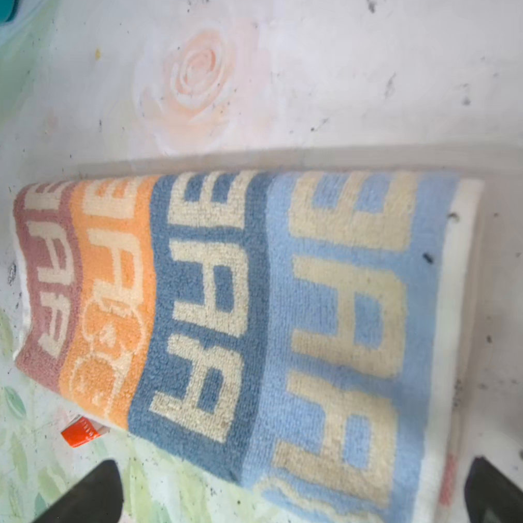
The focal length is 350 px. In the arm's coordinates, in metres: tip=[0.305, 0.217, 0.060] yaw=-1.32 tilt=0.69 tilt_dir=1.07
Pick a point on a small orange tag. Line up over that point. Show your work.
Small orange tag: pixel (82, 431)
Going straight down, the gripper lands at: (337, 431)
Offset right in the image ≈ -0.173 m
Offset up in the image ≈ -0.040 m
Image right, in the arm's axes = (cos(yaw), sin(yaw)) = (cos(-1.32), sin(-1.32)) = (0.248, -0.969)
Image up, in the arm's axes = (-sin(yaw), cos(yaw)) = (0.969, 0.248)
Move = offset right × image right + offset up × image up = -0.173 × (0.248, -0.969) + (-0.040) × (0.969, 0.248) = (-0.082, 0.158) m
New position = tip + move = (0.305, 0.217) + (-0.082, 0.158) = (0.223, 0.375) m
Distance to move = √((-0.082)² + 0.158²) = 0.178 m
Already lined up (within 0.02 m)? 0.178 ≥ 0.02, so no
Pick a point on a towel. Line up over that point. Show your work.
Towel: pixel (248, 312)
Going straight down, the gripper lands at: (337, 431)
Offset right in the image ≈ -0.036 m
Offset up in the image ≈ 0.037 m
Image right, in the arm's axes = (cos(yaw), sin(yaw)) = (cos(-1.32), sin(-1.32)) = (0.248, -0.969)
Image up, in the arm's axes = (-sin(yaw), cos(yaw)) = (0.969, 0.248)
Move = offset right × image right + offset up × image up = -0.036 × (0.248, -0.969) + 0.037 × (0.969, 0.248) = (0.027, 0.044) m
New position = tip + move = (0.305, 0.217) + (0.027, 0.044) = (0.332, 0.261) m
Distance to move = √(0.027² + 0.044²) = 0.052 m
Already lined up (within 0.02 m)? 0.052 ≥ 0.02, so no
